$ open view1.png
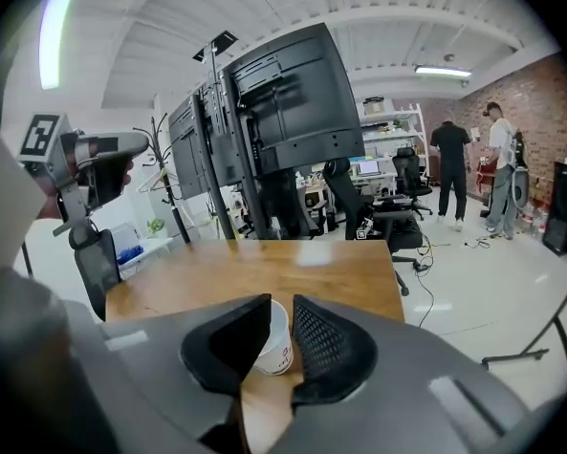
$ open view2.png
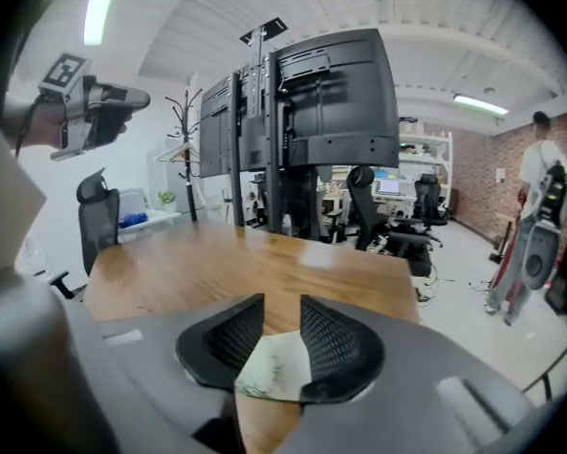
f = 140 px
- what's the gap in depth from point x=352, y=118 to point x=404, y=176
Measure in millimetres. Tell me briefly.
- The gap is 1825 mm.
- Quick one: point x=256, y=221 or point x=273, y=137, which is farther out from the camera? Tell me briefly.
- The more distant is point x=256, y=221.
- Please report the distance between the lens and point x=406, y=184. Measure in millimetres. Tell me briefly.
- Point x=406, y=184 sits about 2099 mm away.
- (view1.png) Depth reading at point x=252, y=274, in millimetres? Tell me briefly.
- Maybe 351 mm.
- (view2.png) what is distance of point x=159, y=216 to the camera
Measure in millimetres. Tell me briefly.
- It's roughly 864 mm from the lens.
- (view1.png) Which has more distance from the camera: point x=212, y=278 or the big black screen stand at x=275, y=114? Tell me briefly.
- The big black screen stand at x=275, y=114, I'd say.
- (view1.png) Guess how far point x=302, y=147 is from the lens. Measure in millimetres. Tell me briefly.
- The camera is 486 mm from point x=302, y=147.
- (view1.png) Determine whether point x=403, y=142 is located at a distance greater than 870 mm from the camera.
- yes
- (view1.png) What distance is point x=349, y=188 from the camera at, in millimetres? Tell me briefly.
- Maybe 1059 mm.
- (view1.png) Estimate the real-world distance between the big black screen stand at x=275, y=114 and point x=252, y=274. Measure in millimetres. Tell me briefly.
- About 594 mm apart.
